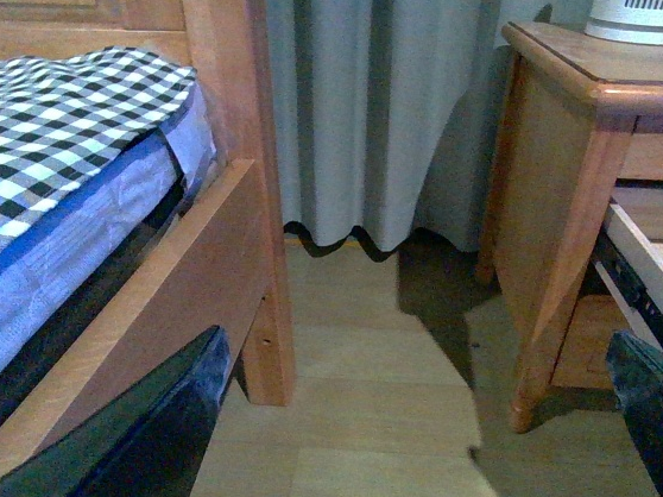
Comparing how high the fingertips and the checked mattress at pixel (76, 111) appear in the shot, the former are lower.
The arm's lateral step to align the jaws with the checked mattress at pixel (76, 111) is 19.7 cm left.
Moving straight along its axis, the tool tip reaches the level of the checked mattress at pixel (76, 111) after 22.5 cm.
